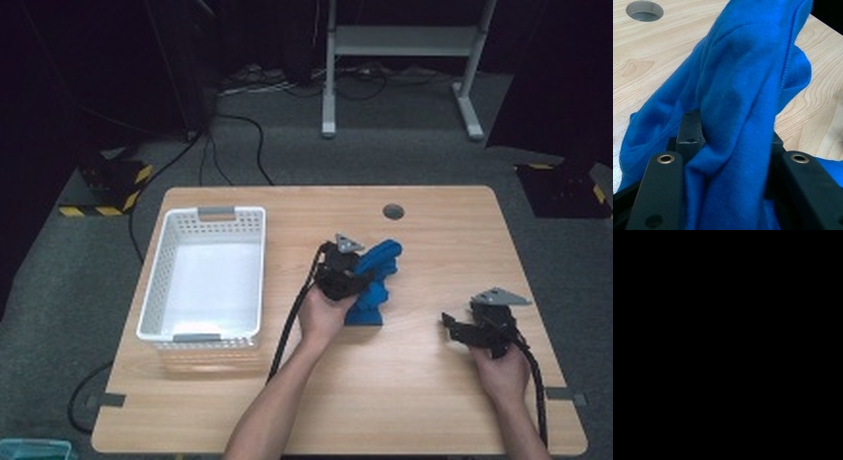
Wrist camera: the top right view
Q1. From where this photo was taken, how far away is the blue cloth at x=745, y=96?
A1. Measured from the camera, the blue cloth at x=745, y=96 is 7.7 cm away.

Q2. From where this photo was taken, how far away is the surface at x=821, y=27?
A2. Measured from the camera, the surface at x=821, y=27 is 36.2 cm away.

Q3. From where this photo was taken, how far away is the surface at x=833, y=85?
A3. Measured from the camera, the surface at x=833, y=85 is 28.4 cm away.

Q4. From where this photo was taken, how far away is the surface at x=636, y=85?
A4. Measured from the camera, the surface at x=636, y=85 is 20.0 cm away.

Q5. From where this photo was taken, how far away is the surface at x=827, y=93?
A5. Measured from the camera, the surface at x=827, y=93 is 27.3 cm away.

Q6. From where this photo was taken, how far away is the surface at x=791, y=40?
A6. Measured from the camera, the surface at x=791, y=40 is 8.3 cm away.

